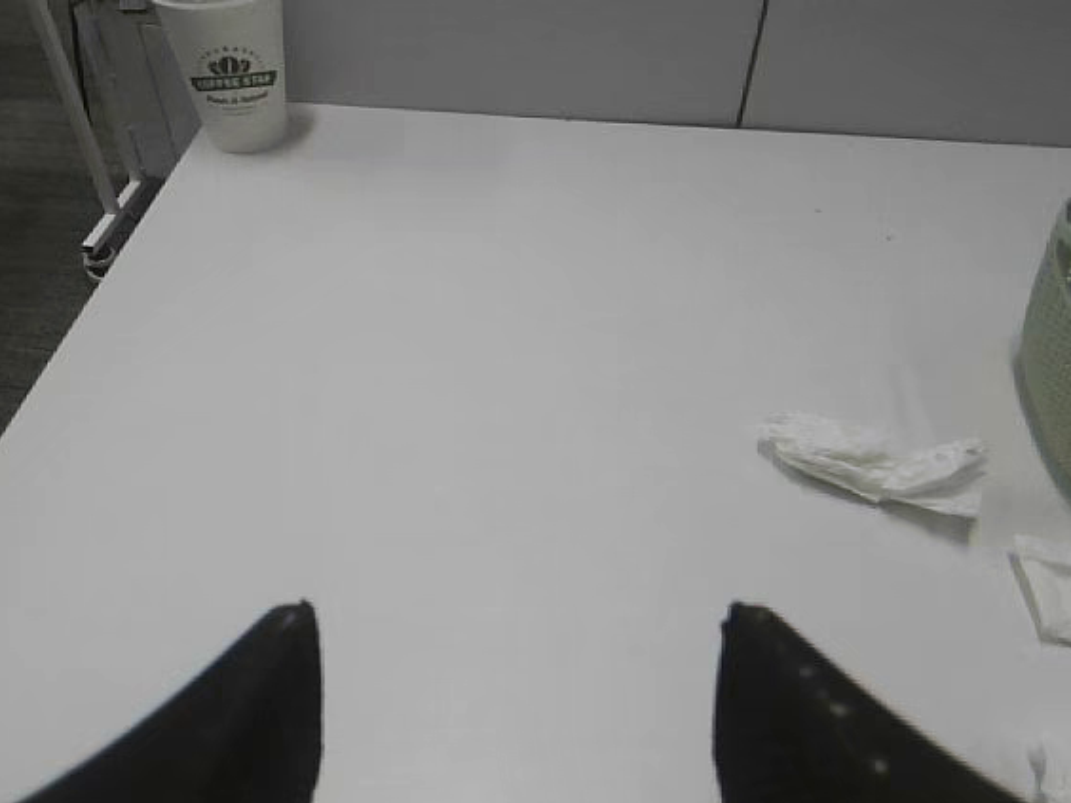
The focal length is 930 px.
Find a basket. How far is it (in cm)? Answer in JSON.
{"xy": [1062, 327], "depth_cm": 44.1}
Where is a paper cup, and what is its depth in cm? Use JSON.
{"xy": [226, 42], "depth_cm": 60.5}
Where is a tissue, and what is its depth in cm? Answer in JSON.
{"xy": [851, 456], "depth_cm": 45.3}
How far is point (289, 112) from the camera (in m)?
0.702
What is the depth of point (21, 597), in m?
0.403
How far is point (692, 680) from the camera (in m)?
0.385
